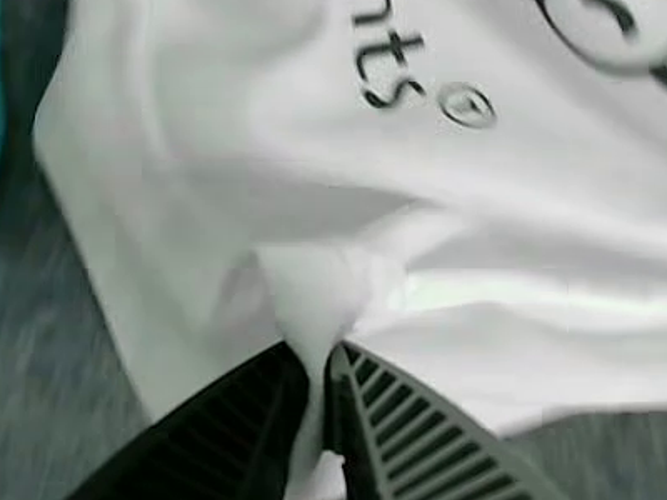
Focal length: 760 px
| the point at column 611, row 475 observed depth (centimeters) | 17.7 |
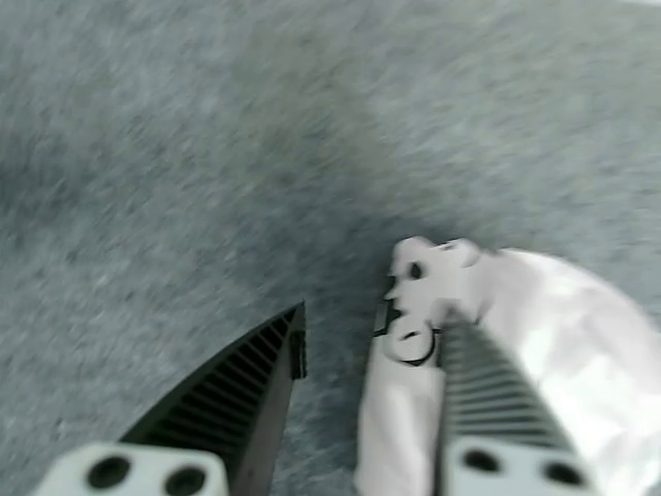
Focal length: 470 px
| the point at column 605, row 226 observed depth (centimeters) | 29.5 |
